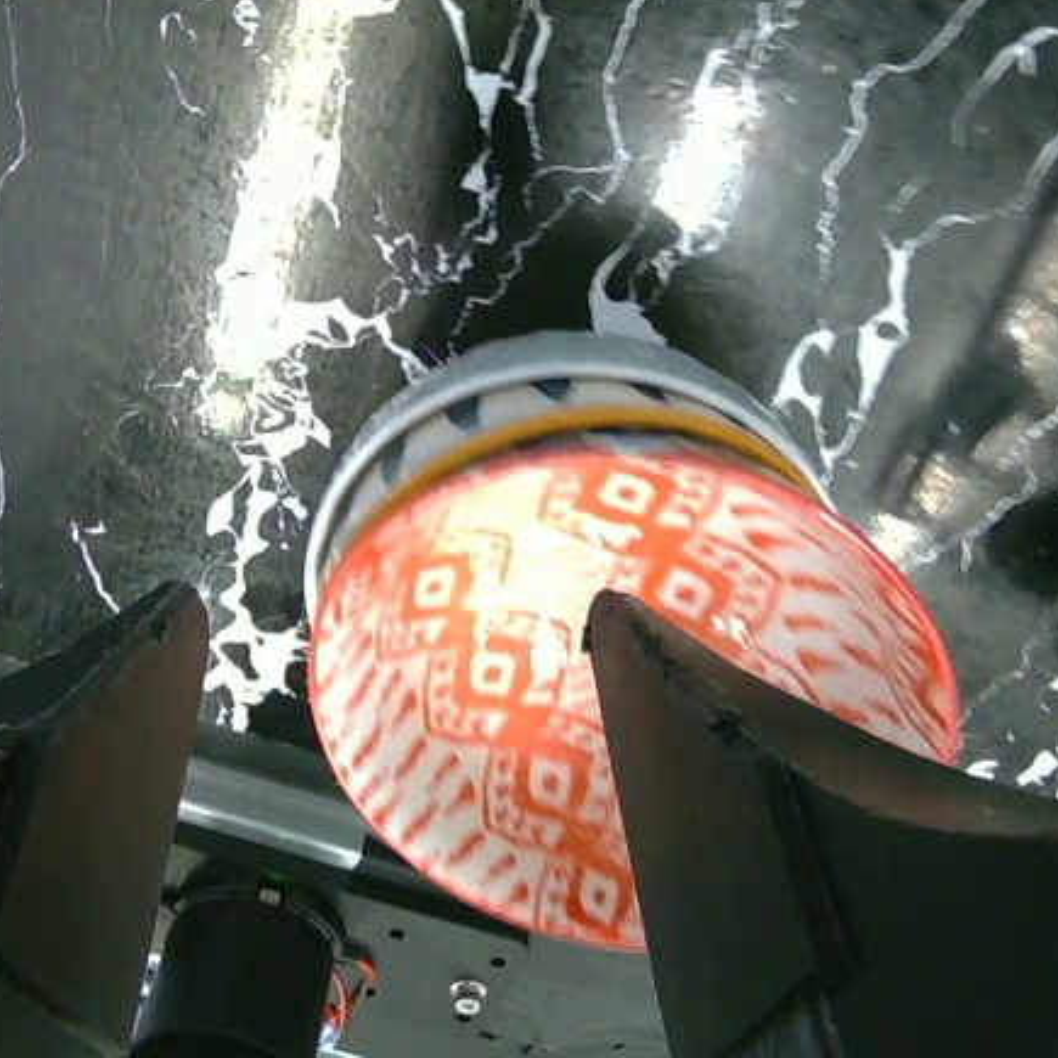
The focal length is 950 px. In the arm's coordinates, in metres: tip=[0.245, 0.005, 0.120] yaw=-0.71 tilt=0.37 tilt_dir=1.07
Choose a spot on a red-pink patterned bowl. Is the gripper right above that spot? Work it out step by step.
Red-pink patterned bowl: pixel (451, 682)
Spot straight below the gripper: (415, 524)
Offset right in the picture ≈ 0.007 m
Offset up in the picture ≈ -0.054 m
Picture right, in the arm's axes = (cos(yaw), sin(yaw)) = (cos(-0.71), sin(-0.71)) = (0.758, -0.652)
Picture up, in the arm's axes = (-sin(yaw), cos(yaw)) = (0.652, 0.758)
Move = offset right × picture right + offset up × picture up = 0.007 × (0.758, -0.652) + (-0.054) × (0.652, 0.758) = (-0.030, -0.045) m
New position = tip + move = (0.245, 0.005) + (-0.030, -0.045) = (0.215, -0.040) m
Distance to move = √((-0.030)² + (-0.045)²) = 0.054 m
Lined up (within 0.02 m)? 0.054 ≥ 0.02, so no
